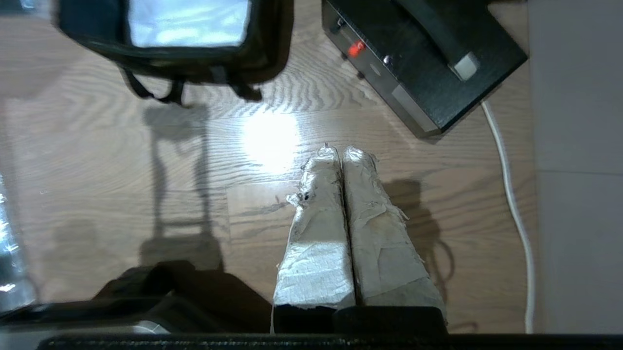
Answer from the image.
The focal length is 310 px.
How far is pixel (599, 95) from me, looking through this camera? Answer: 47.3 cm
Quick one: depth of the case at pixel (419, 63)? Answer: 45.9 cm
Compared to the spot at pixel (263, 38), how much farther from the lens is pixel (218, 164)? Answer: 11.8 cm
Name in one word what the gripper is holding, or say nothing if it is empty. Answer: Nothing
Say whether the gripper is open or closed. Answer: The gripper is closed, or very nearly so.
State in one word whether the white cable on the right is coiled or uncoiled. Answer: Uncoiled
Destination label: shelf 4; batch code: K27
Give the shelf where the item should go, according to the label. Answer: Shelf 4
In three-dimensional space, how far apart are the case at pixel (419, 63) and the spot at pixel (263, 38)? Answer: 24.8 cm
